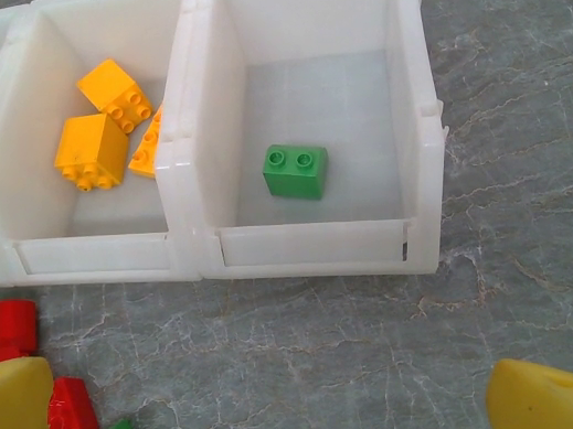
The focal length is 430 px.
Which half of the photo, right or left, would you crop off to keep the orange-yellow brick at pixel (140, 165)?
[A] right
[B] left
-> A
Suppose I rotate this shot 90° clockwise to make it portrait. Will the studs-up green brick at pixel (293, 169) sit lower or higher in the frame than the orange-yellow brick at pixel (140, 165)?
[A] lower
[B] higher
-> A
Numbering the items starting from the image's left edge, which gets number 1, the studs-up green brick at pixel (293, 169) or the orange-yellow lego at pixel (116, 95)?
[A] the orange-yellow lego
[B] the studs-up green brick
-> A
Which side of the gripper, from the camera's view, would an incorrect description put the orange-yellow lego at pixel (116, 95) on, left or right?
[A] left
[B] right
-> B
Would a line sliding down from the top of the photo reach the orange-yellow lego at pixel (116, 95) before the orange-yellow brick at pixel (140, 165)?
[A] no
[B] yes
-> B
